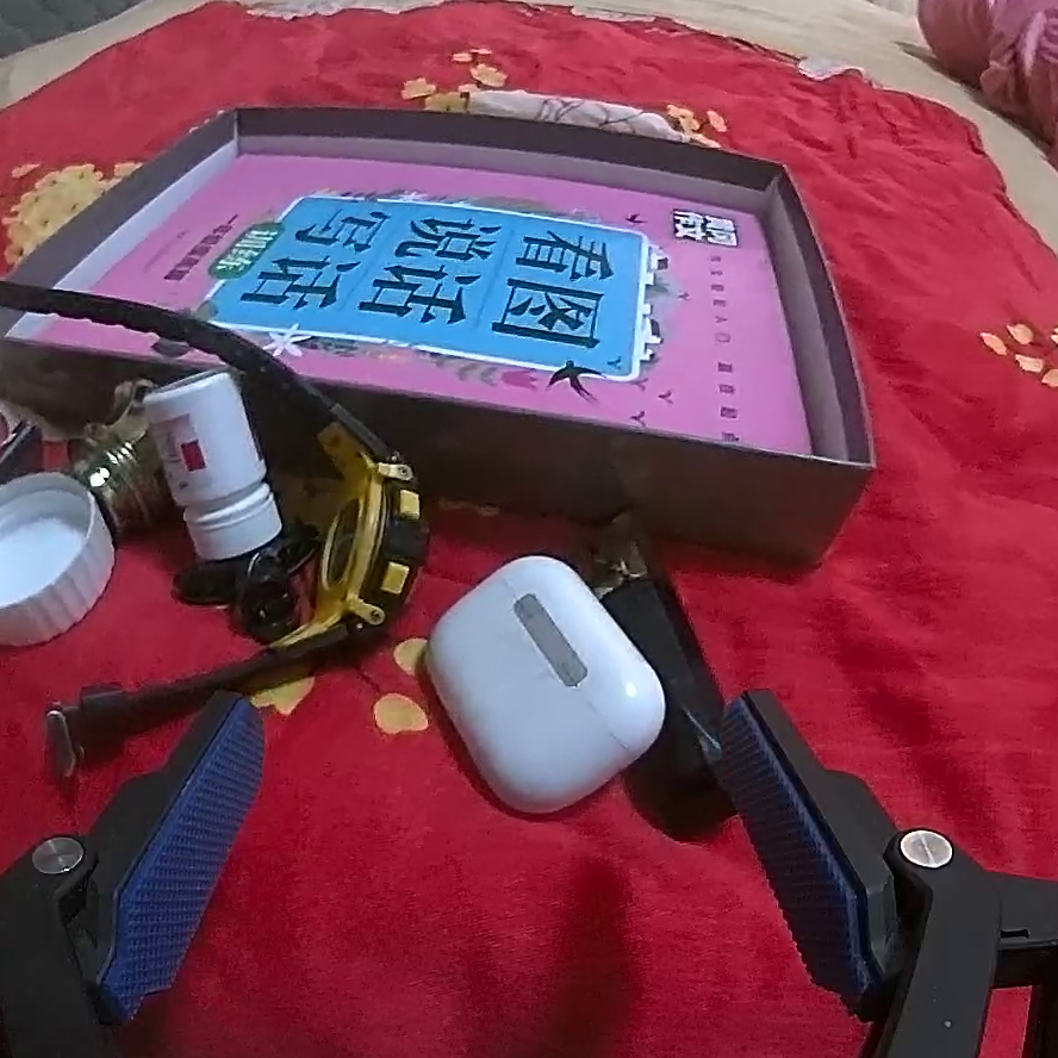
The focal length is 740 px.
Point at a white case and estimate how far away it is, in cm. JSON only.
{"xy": [554, 698], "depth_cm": 15.3}
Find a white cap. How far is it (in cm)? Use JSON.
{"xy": [31, 558], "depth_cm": 18.0}
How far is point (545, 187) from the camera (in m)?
0.35
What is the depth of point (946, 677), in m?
0.17
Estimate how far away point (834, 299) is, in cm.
23.7
